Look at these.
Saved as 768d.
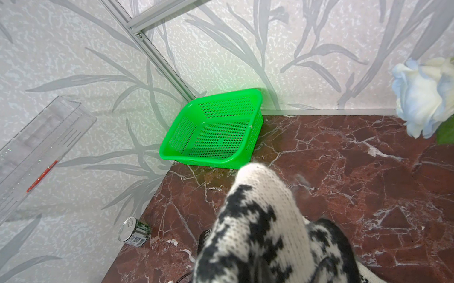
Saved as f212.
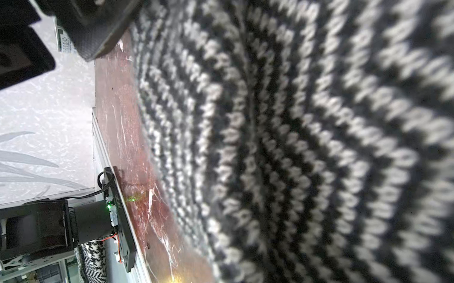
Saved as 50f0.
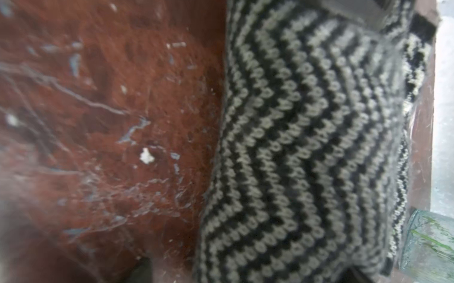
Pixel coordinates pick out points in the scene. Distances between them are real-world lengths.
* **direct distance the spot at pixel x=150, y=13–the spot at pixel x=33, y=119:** 5 cm
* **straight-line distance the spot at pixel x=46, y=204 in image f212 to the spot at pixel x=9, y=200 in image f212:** 42 cm
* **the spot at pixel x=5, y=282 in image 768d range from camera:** 56 cm
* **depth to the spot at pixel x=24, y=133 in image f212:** 54 cm
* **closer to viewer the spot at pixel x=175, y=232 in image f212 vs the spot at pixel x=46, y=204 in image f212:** the spot at pixel x=175, y=232 in image f212
